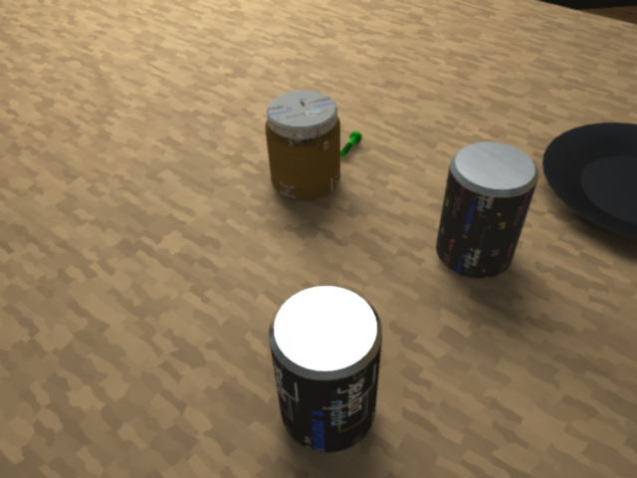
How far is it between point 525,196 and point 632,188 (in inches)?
9.03

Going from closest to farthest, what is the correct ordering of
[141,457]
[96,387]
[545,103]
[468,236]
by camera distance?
[141,457]
[96,387]
[468,236]
[545,103]

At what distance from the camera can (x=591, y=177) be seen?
62.2 centimetres

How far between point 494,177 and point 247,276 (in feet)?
0.801

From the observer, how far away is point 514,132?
0.694 metres

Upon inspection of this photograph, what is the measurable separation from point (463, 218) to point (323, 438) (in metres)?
0.219

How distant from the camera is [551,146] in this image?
25.09 inches

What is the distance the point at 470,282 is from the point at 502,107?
12.53 inches

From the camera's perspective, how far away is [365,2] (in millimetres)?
988

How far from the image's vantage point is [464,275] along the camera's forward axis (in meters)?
0.523

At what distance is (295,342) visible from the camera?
13.83 inches

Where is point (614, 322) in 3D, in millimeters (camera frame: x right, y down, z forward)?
(260, 73, 488)

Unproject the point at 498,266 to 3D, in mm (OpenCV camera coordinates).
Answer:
(166, 25, 513)

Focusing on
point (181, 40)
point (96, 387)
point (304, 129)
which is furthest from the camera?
point (181, 40)

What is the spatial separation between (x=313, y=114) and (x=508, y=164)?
0.654 feet

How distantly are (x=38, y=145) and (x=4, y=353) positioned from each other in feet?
1.049

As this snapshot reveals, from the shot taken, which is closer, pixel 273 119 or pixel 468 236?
pixel 468 236

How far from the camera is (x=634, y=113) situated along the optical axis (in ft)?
2.353

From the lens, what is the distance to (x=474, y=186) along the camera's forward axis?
0.456 meters

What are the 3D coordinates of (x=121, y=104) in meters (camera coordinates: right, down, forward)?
(-0.272, -0.187, 0.769)

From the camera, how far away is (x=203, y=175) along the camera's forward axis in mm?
651

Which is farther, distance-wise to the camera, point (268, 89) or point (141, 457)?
point (268, 89)

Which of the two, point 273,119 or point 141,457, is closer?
point 141,457
